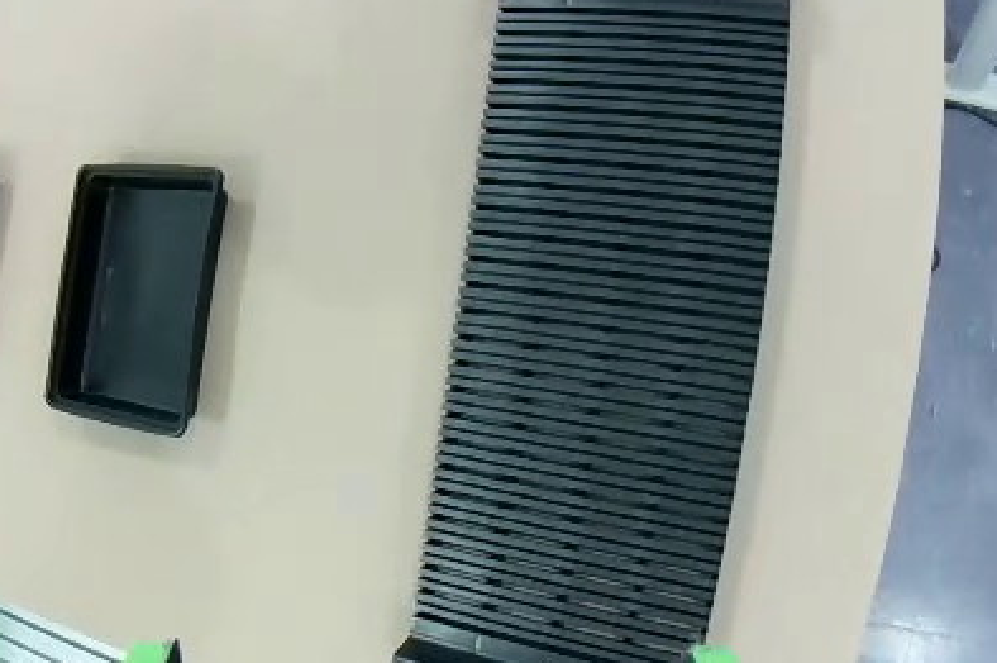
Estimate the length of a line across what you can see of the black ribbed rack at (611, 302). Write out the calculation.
Real size ≈ 17.6 cm
Edge pixels: (459, 315), (755, 357)
Apparent size = √((755 - 459)² + (357 - 315)²) = 299 px
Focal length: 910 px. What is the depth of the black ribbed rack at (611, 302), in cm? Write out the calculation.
Distance from the camera = focal length · real size / apparent size = 910 · 17.6 / 299 = 53.6 cm
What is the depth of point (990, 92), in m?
1.11
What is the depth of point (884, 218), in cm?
46.0
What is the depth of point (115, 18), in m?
0.67
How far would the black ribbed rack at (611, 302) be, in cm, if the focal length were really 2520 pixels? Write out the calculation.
Distance from the camera = focal length · real size / apparent size = 2520 · 17.6 / 299 = 148.3 cm
